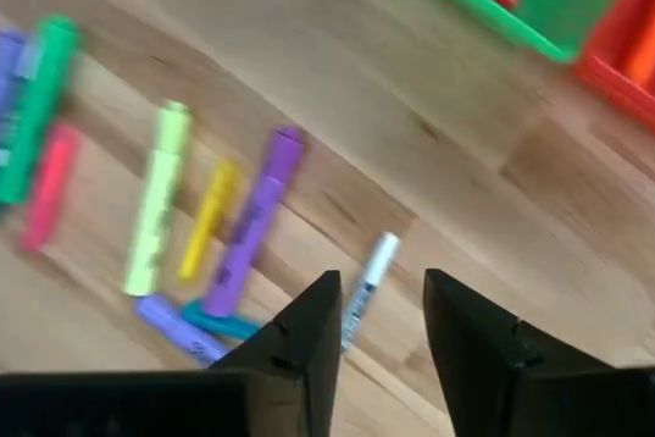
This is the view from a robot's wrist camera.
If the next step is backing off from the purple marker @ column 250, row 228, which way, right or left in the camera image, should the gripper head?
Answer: Right.
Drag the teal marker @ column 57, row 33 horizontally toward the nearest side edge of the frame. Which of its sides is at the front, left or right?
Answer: Left.
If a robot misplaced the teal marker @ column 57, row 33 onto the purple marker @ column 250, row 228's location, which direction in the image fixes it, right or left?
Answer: Left.
